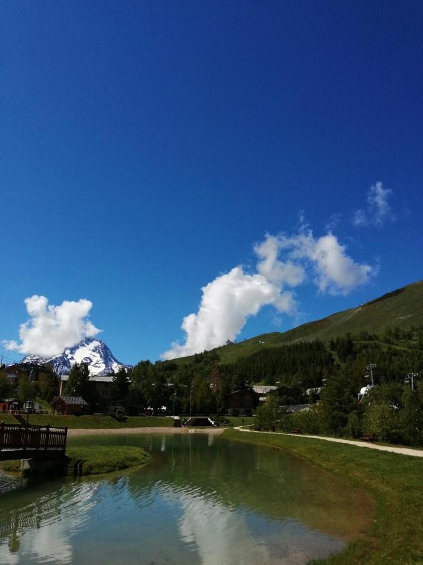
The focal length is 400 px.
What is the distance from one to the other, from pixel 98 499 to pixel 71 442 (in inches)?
1627

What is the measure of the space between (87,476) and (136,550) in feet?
58.9

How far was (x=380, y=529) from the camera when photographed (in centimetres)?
1691

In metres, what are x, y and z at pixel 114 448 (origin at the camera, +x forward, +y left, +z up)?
(45.00, 10.99, -18.88)

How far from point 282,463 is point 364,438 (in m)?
15.0

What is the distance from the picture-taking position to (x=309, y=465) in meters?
39.5

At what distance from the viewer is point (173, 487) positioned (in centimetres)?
2820

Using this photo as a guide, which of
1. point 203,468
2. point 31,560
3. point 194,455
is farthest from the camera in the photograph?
point 194,455

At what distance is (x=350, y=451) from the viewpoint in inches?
1521

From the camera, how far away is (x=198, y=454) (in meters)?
50.2

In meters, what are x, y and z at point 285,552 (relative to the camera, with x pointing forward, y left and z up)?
(15.21, -2.85, -10.39)

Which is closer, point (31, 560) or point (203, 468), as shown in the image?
point (31, 560)

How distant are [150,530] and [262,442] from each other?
51.2m

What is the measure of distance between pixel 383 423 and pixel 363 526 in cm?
3265

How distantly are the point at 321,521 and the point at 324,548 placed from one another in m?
4.11

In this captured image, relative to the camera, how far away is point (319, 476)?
3303 cm

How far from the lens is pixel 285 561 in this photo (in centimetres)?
1431

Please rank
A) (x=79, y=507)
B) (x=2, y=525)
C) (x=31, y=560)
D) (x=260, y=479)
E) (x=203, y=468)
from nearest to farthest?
(x=31, y=560) → (x=2, y=525) → (x=79, y=507) → (x=260, y=479) → (x=203, y=468)

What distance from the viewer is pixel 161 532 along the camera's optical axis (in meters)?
18.0

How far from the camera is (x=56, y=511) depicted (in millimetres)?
20734

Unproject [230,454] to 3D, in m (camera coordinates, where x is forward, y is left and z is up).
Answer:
(49.56, -2.44, -21.58)

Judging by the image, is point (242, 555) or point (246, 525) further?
point (246, 525)

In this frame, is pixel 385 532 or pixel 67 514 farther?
pixel 67 514
